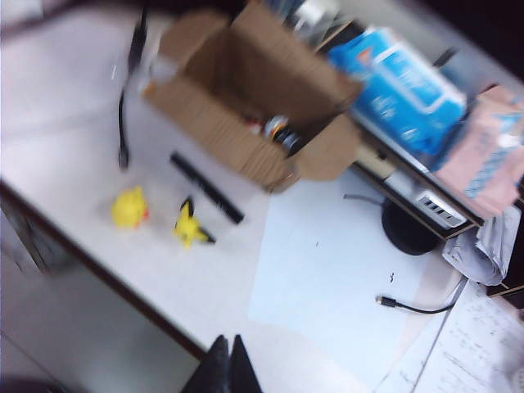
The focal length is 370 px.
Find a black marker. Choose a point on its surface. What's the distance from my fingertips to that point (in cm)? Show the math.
Where the fingertips would meet: pixel (231, 340), depth: about 9.6 cm
Black marker: pixel (178, 161), depth: about 54.5 cm
Forward = object depth - fingertip depth = 54.5 - 9.6 = 44.9 cm
Right of the fingertips: about -12.0 cm
Down from the fingertips: about -8.6 cm
Total distance = sqrt(forward^2 + right^2 + down^2) = sqrt(44.9^2 + (-12.0)^2 + (-8.6)^2) = 47.3 cm
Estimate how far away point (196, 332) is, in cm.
45.7
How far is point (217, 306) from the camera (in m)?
0.479
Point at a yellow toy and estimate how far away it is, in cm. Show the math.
Location: (129, 210)
Edge pixels: (111, 215), (146, 203)
Span in pixels = sqrt((146 - 111)^2 + (215 - 203)^2) = 37 px
Real span: about 4.6 cm
Depth = focal length * real span / span in pixels = 370 * 4.6 / 37 = 46.0 cm
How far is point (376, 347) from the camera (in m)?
0.521
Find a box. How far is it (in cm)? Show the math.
Location: (244, 69)
Edge pixels: (172, 27), (345, 168)
Span in pixels = sqrt((345 - 172)^2 + (168 - 27)^2) = 223 px
Real span: about 29.3 cm
Depth = focal length * real span / span in pixels = 370 * 29.3 / 223 = 48.6 cm
